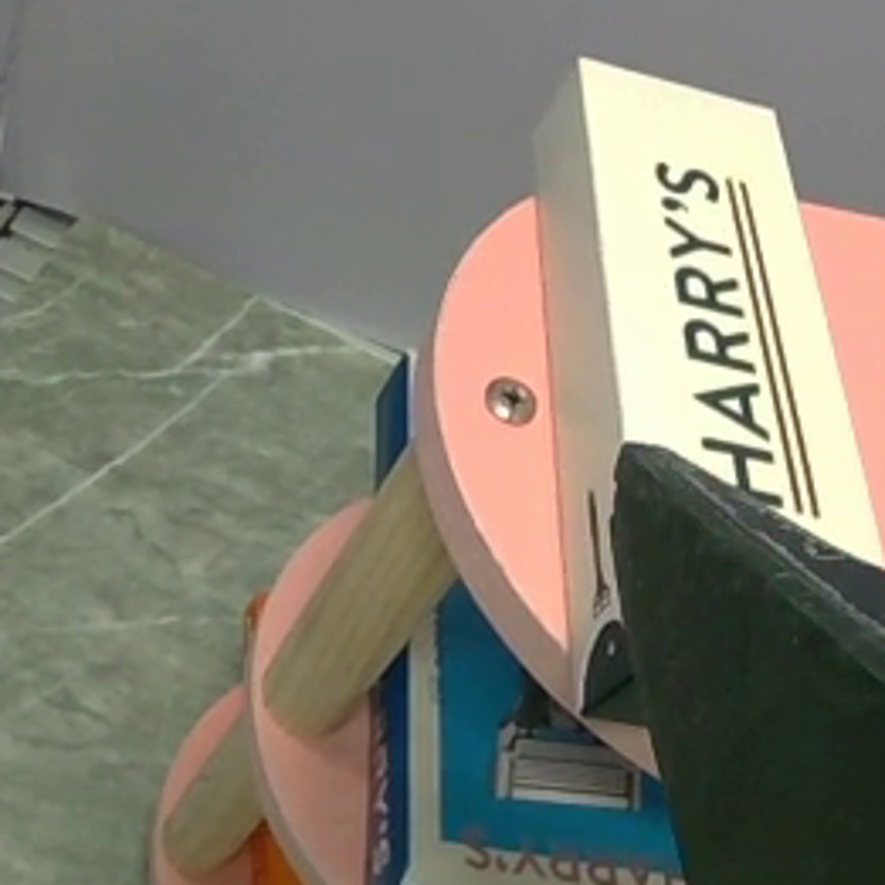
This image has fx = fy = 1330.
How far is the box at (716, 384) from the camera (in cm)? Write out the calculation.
Real size ~ 6.3 cm
Edge pixels: (550, 397), (837, 376)
Size in pixels = sqrt((837 - 550)**2 + (397 - 376)**2) = 288 px
Distance from the camera = focal length * real size / size in pixels = 1330 * 6.3 / 288 = 29.1 cm
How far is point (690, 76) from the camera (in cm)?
60.4
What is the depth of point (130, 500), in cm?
68.4
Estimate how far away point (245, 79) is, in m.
0.687
